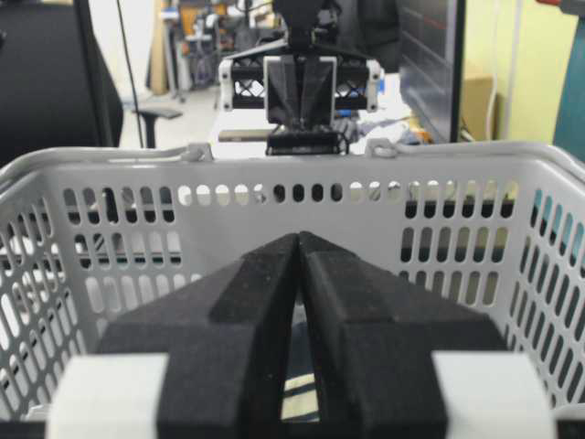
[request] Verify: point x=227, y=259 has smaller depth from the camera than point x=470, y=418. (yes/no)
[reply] No
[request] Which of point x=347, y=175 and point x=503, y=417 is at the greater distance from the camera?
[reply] Point x=347, y=175
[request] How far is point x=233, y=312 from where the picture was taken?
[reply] 9.1 cm
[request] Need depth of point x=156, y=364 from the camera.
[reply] 7.9 cm
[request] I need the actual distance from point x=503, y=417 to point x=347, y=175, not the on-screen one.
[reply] 40.1 cm
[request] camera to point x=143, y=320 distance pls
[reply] 8.6 cm
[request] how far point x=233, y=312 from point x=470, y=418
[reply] 3.7 cm
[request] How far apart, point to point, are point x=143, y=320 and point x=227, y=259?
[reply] 41.4 cm
